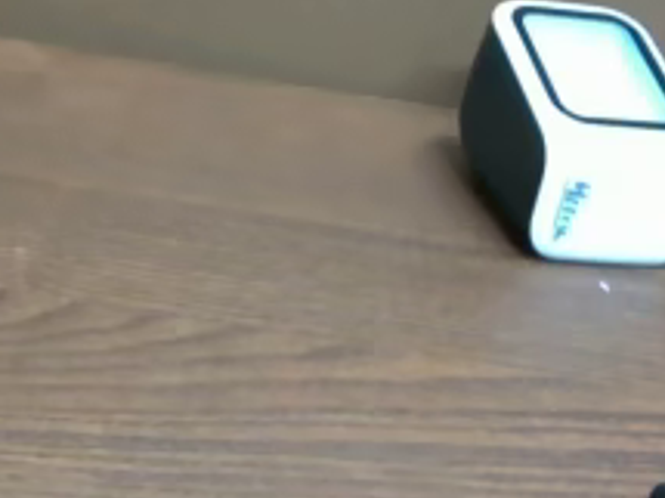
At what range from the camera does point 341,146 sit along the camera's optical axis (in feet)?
1.88

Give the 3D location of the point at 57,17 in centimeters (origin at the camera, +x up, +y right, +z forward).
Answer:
(14.5, -17.0, 60.4)

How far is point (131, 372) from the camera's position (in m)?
0.37

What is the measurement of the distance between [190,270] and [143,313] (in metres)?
0.04

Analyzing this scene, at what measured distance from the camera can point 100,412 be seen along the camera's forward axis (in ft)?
1.14

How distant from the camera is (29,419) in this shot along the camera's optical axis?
0.33 m

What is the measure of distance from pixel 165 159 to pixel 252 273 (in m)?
0.10

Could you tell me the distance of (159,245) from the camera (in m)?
0.44

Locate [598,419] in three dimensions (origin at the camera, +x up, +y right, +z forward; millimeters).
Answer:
(-64, 98, 426)

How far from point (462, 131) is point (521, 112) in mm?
72

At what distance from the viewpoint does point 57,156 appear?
19.13 inches

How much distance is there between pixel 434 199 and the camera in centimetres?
54.8

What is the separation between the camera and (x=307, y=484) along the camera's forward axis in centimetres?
34.9

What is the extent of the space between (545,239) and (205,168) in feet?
0.54

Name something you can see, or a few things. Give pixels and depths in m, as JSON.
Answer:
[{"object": "scanner", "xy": [586, 131], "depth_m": 0.504}]

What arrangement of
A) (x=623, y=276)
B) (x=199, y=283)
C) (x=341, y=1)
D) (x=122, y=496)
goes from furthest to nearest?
(x=341, y=1) > (x=623, y=276) > (x=199, y=283) > (x=122, y=496)

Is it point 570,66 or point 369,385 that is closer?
point 369,385

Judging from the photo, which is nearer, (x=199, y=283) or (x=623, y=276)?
(x=199, y=283)
